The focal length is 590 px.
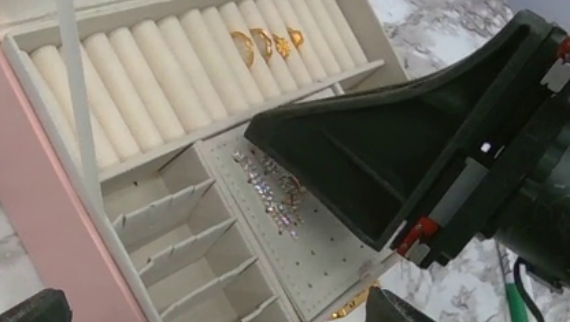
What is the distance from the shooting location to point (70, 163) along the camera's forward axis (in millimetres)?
219

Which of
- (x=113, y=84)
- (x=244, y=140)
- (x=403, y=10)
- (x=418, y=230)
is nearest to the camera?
(x=418, y=230)

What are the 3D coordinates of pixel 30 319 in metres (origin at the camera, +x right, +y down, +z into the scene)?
(-0.052, 0.033, 0.115)

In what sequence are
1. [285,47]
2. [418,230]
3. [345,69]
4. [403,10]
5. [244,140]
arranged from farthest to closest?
[403,10], [345,69], [285,47], [244,140], [418,230]

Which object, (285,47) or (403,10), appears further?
(403,10)

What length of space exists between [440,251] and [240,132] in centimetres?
11.5

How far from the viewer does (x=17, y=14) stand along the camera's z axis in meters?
0.232

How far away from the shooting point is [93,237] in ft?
0.727

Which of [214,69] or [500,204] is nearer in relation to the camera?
[500,204]

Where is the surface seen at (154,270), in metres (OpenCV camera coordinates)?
(-0.055, 0.046, 0.244)

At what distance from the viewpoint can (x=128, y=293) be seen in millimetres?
221

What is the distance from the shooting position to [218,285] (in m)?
0.260

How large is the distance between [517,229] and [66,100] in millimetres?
184

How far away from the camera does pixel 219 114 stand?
294 millimetres

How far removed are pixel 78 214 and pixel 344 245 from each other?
0.136 m

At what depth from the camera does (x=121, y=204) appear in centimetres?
26.7

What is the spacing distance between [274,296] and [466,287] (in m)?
0.271

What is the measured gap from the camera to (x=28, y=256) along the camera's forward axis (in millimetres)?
278

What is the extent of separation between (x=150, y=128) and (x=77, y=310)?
0.293 ft

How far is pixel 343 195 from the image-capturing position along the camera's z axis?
0.255 meters

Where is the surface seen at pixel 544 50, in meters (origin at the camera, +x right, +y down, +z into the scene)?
(0.085, -0.036, 0.206)
